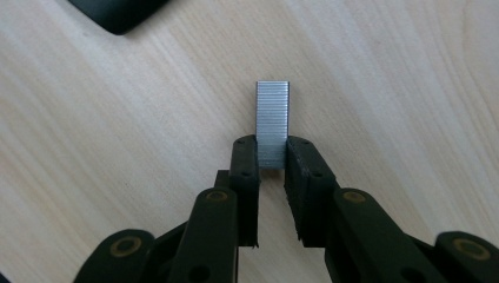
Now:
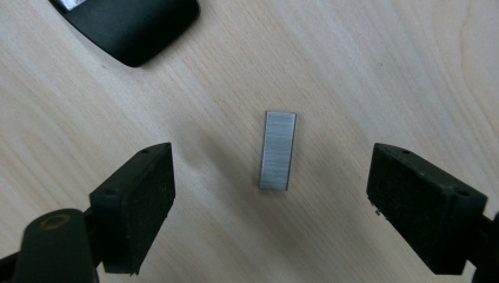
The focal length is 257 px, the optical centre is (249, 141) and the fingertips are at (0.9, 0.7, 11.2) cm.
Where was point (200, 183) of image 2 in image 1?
[185, 161]
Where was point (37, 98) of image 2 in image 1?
[12, 66]
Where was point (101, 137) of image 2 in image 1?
[82, 110]
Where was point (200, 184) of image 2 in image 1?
[184, 162]
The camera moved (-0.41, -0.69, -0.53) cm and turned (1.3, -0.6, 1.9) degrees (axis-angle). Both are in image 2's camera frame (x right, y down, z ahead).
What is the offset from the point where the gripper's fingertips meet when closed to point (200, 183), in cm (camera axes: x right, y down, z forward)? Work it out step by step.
Same point in image 1: (185, 161)
Lens distortion: small
Corrected for the turn = (185, 161) rotated by (-1.3, 0.6, -1.9) degrees = (189, 169)
Shift in y = 169 - 183 = -14 px
Pixels from centre = 169 - 141 = 28 px
Depth = (focal length * move down - pixels from centre * move ahead) / shift = (257 * (-0.69) - 28 * (-0.53)) / (-14) = (-177.33 - (-14.84)) / (-14) = -162.49 / (-14) = 11.6 cm
Right of the camera = (x - centre x) * depth / focal length = (200 - 249) * 11.6 / 257 = -2.2 cm
Down from the camera = (y - centre y) * depth / focal length = (183 - 141) * 11.6 / 257 = 1.9 cm
From the fingertips = (right, down, depth) - fingertips = (-2.2, 1.9, 11.6) - (0.9, 0.7, 11.2) = (-3.1, 1.2, 0.4) cm
Would the fingertips close on that exact spot? maybe
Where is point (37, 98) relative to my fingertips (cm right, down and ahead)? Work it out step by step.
Same point in image 1: (12, 66)
Lens distortion: small
Corrected for the turn = (12, 66) rotated by (-1.3, 0.6, -1.9) degrees = (16, 81)
Shift in x = 16 - 37 = -21 px
Pixels from centre = 16 - 249 = -233 px
Depth = (focal length * move right - pixels from centre * move ahead) / shift = (257 * (-0.41) - (-233) * (-0.53)) / (-21) = (-105.37 - 123.49) / (-21) = -228.86 / (-21) = 10.9 cm
Right of the camera = (x - centre x) * depth / focal length = (37 - 249) * 10.9 / 257 = -9.0 cm
Down from the camera = (y - centre y) * depth / focal length = (98 - 141) * 10.9 / 257 = -1.8 cm
From the fingertips = (right, down, depth) - fingertips = (-9.0, -1.8, 10.9) - (0.9, 0.7, 11.2) = (-9.9, -2.5, -0.3) cm
Would the fingertips close on that exact spot? no
